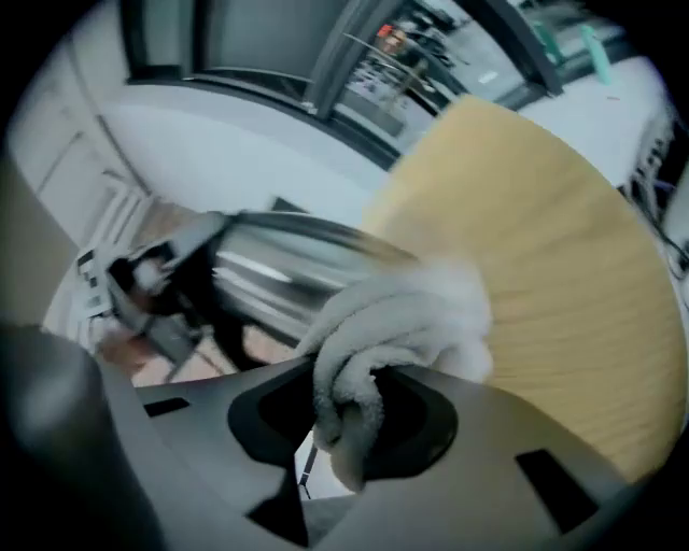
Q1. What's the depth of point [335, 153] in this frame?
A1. 666 millimeters, roughly.

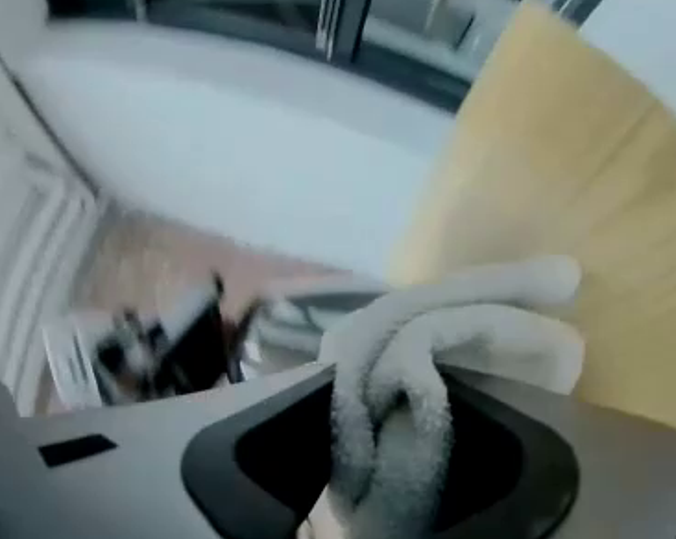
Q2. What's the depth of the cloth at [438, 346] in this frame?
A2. 96 millimeters, roughly.

